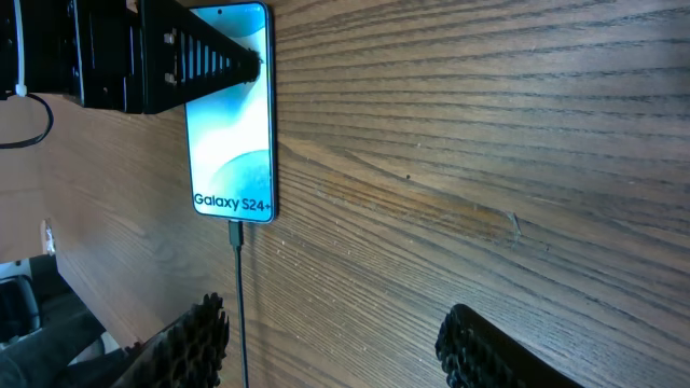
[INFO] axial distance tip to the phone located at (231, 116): 19 cm
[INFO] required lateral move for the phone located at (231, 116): left
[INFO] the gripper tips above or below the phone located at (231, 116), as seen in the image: below
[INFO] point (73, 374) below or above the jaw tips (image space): below
